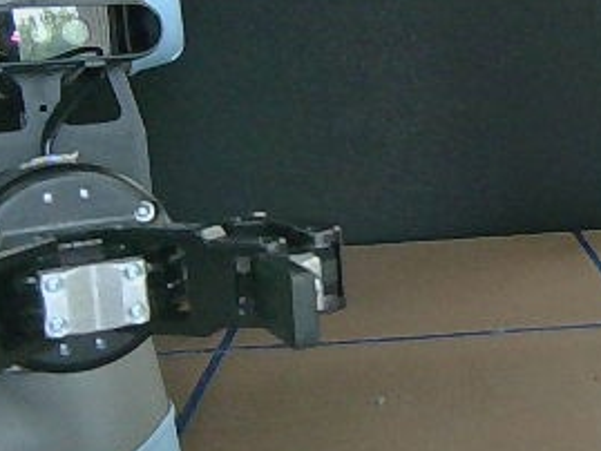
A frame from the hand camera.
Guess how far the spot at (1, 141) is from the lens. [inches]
The depth is 17.2 inches.
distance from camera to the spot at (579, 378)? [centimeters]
The spot at (579, 378) sits about 83.4 centimeters away.
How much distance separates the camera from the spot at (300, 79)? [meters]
Its depth is about 1.344 meters.
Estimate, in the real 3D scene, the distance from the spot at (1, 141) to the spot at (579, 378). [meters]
0.551 meters or so.
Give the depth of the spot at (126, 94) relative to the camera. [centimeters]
I'd say 43.6 centimeters.
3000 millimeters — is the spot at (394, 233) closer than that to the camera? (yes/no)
Yes
